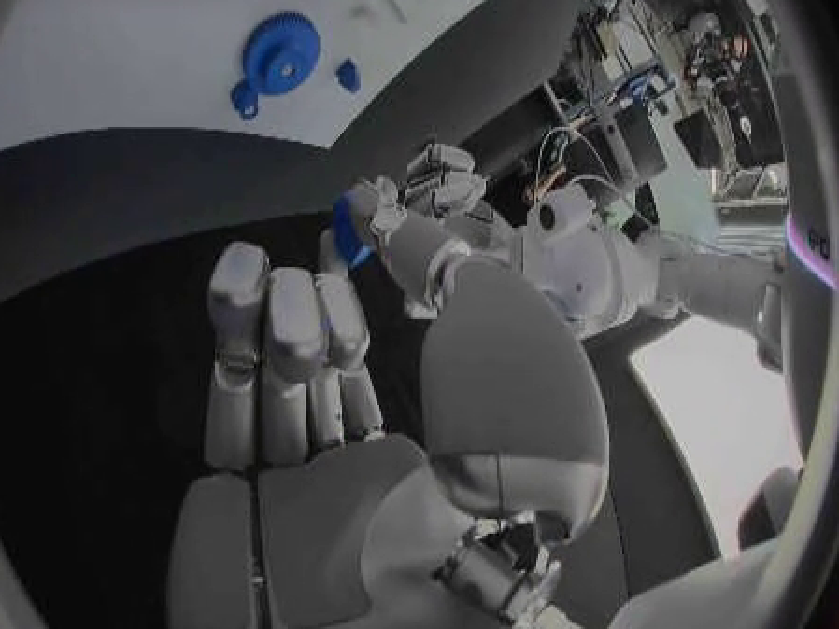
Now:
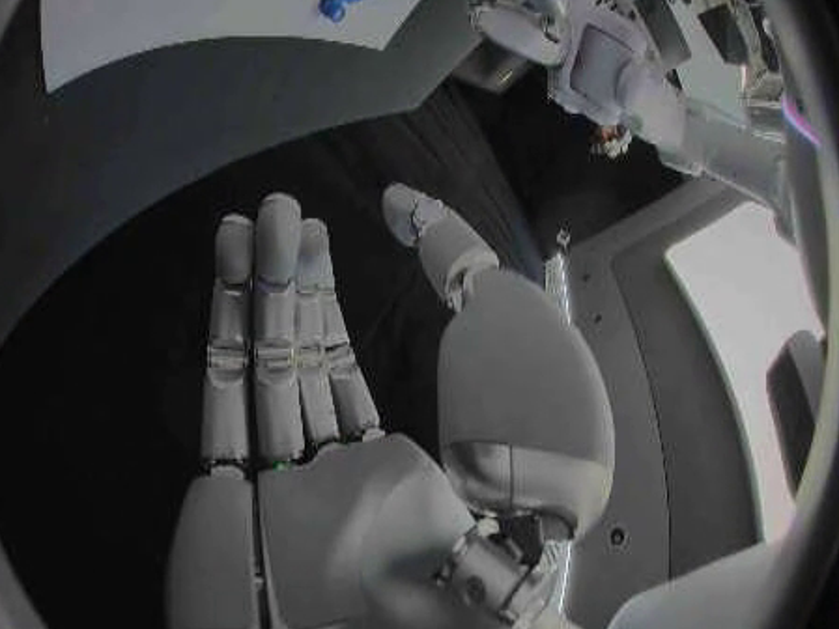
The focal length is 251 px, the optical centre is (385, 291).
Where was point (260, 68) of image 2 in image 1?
[169, 158]
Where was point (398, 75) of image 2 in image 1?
[356, 173]
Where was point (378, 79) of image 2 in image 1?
[330, 176]
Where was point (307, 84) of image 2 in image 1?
[235, 177]
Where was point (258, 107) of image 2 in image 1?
[175, 196]
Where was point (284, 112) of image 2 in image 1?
[211, 202]
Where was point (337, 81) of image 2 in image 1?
[275, 175]
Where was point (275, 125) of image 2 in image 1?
[201, 214]
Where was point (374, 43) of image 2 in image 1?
[318, 140]
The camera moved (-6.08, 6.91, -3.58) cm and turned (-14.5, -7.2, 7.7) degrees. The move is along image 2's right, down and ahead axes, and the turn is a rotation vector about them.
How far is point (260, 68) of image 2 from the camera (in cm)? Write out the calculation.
In image 1: (169, 158)
Lens distortion: too large to triangulate
Depth by eye ≈ 19.5 cm
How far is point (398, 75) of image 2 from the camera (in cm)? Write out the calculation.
In image 1: (356, 173)
Lens distortion: too large to triangulate
Depth by eye ≈ 45.2 cm
